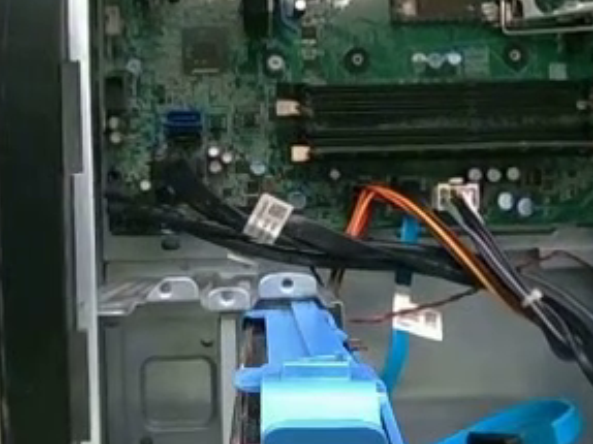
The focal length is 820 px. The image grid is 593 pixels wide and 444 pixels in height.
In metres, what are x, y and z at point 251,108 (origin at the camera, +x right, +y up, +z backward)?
(-0.021, 0.053, -0.383)

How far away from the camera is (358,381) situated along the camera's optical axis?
131 mm

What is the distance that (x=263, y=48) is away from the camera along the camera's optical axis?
1.259 feet

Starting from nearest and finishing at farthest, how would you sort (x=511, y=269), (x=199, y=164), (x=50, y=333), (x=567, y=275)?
(x=50, y=333) < (x=511, y=269) < (x=199, y=164) < (x=567, y=275)

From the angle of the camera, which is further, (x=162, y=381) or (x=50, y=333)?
(x=162, y=381)

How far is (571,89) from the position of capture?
38.6 centimetres

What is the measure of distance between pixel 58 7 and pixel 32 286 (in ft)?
0.256

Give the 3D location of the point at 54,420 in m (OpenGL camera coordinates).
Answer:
(-0.067, -0.055, -0.224)

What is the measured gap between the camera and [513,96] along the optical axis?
38.4 centimetres

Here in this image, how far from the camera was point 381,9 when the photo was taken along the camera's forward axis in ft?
1.271

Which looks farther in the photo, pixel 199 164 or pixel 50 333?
pixel 199 164

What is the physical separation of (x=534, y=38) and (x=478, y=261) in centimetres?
12.3

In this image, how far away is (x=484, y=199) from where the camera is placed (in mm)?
388

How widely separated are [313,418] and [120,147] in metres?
0.278

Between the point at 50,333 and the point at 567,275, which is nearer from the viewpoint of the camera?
the point at 50,333

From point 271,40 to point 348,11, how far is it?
3.9 cm

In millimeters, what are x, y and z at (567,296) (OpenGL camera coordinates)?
(111, -30, -343)

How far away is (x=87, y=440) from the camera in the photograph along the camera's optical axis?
230 millimetres

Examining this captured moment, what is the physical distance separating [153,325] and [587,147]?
0.218 m

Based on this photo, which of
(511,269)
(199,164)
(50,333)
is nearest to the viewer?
(50,333)

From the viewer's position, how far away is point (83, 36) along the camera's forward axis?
0.755 feet

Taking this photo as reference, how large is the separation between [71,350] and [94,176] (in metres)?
0.049

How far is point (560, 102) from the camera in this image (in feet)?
1.263
